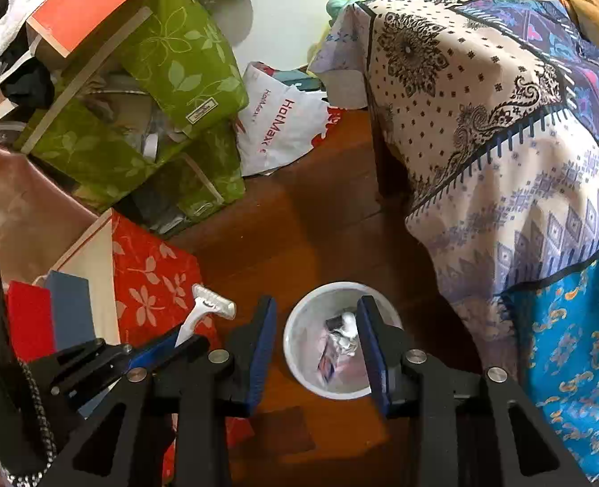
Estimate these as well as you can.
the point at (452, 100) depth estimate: 188 mm.
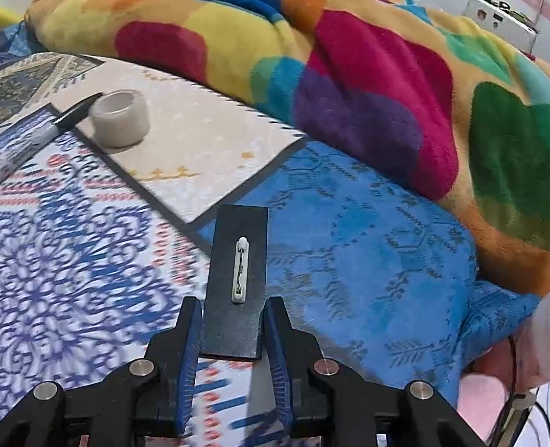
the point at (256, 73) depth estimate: 262 mm.
